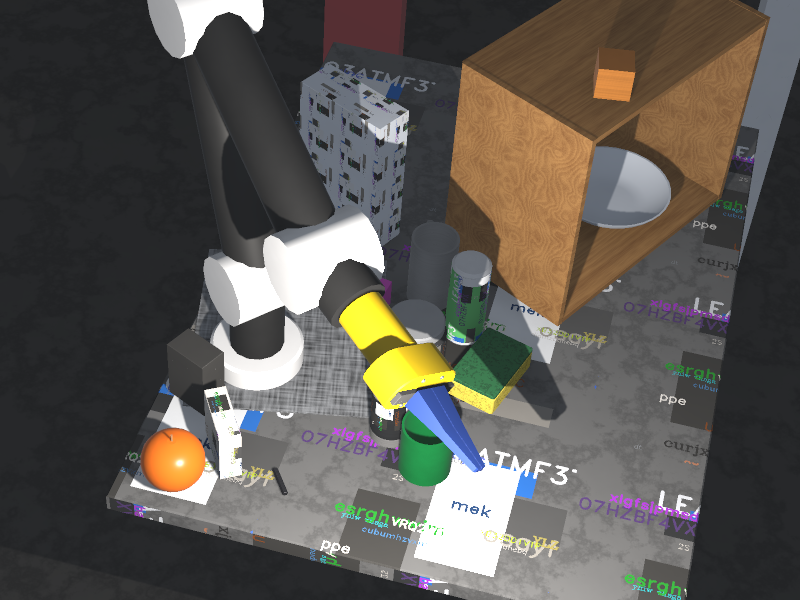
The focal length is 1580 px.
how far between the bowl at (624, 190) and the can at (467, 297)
0.42 m
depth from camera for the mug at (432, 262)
2.10 m
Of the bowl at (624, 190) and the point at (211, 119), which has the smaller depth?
the point at (211, 119)
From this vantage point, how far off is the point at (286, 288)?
1.74 m
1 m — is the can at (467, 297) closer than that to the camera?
no
